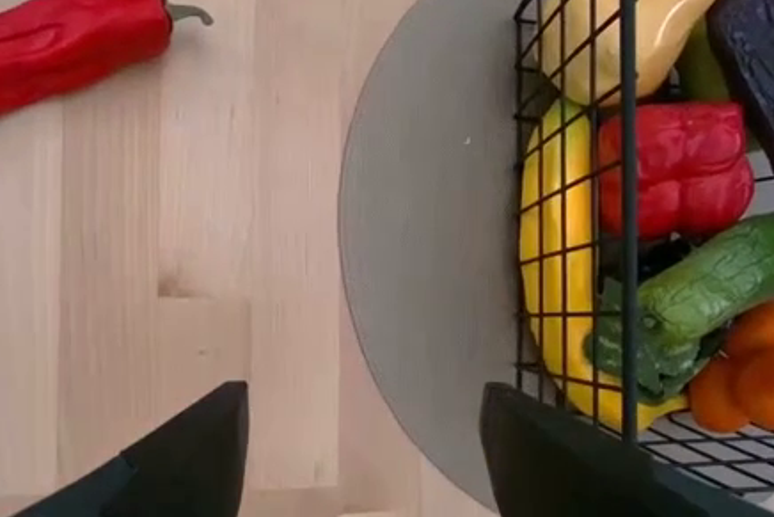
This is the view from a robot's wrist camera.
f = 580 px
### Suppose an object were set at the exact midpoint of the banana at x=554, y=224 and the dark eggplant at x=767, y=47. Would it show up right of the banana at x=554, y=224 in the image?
yes

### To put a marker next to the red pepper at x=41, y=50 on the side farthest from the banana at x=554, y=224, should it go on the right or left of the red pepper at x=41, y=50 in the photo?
left

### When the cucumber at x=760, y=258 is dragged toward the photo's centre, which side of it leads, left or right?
left

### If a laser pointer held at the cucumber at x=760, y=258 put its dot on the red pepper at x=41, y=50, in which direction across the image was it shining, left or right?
left

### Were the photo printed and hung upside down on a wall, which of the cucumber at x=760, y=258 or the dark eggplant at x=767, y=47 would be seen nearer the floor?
the dark eggplant

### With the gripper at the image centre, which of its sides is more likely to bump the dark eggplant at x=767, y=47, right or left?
right

